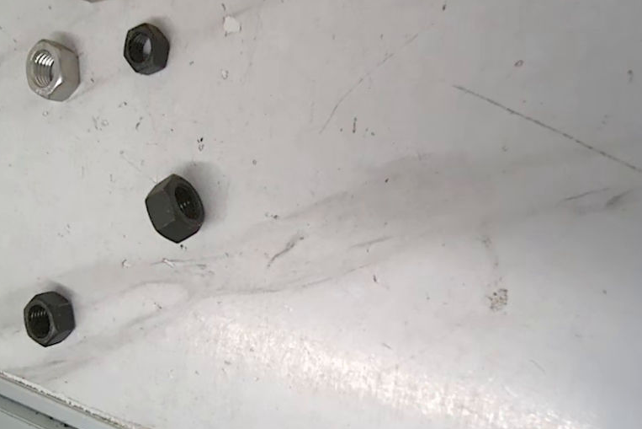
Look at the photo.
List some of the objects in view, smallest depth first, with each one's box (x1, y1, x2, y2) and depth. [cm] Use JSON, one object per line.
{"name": "black hex nut", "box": [146, 174, 204, 243], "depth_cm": 23.3}
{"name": "black hex nut", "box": [124, 23, 170, 75], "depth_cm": 25.4}
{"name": "black hex nut", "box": [23, 292, 75, 346], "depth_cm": 30.0}

